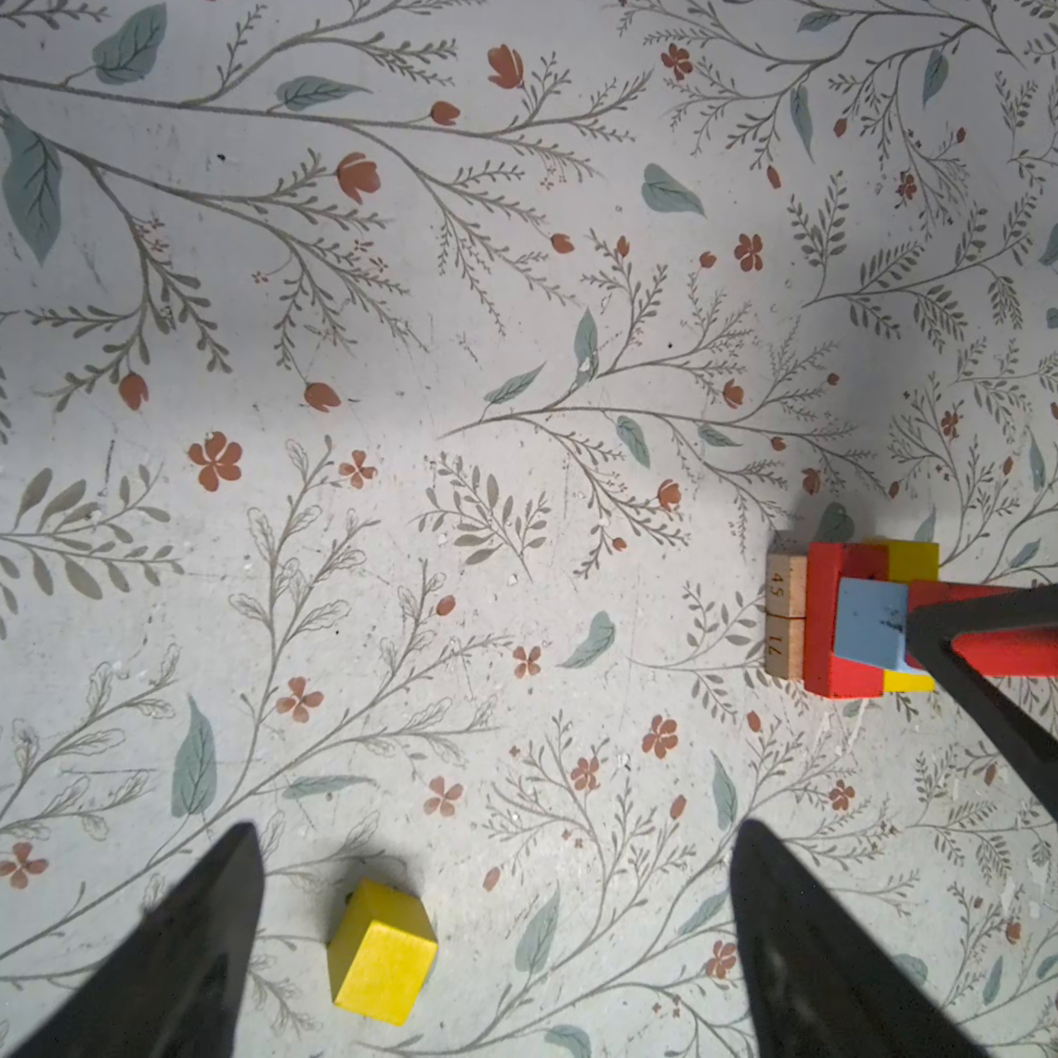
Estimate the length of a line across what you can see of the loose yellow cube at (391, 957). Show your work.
Physical span ~ 3.3 cm
Opposite edges: (335, 935), (429, 973)
Span in the image = sqrt((429 - 335)**2 + (973 - 935)**2) = 101 px
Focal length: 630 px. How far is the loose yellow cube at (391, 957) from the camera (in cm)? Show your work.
Distance = focal length * physical span / span in the image = 630 * 3.3 / 101 = 20.6 cm
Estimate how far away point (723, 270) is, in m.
0.275
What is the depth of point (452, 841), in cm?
22.9
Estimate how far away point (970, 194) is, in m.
0.330
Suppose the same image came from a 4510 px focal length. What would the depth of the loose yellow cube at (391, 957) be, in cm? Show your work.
Distance = focal length * physical span / span in the image = 4510 * 3.3 / 101 = 147.4 cm
